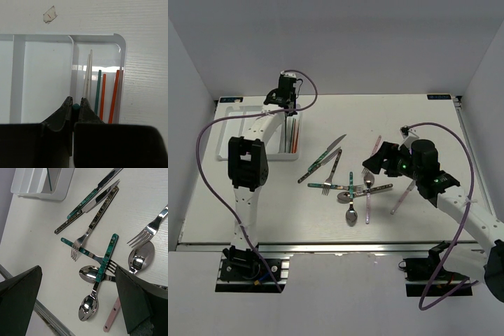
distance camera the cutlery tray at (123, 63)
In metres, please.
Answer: 0.216 m from the camera.
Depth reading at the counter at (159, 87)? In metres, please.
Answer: 0.218 m from the camera.
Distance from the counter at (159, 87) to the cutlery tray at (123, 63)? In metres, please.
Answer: 0.069 m or so.
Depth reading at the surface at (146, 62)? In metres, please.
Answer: Roughly 0.220 m.
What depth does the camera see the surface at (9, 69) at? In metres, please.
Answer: Somewhere near 0.258 m.
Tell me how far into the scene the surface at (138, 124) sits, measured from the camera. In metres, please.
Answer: Estimated at 0.224 m.
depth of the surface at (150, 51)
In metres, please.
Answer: About 0.219 m.
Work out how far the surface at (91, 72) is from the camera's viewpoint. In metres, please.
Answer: The camera is 0.232 m from the surface at (91, 72).
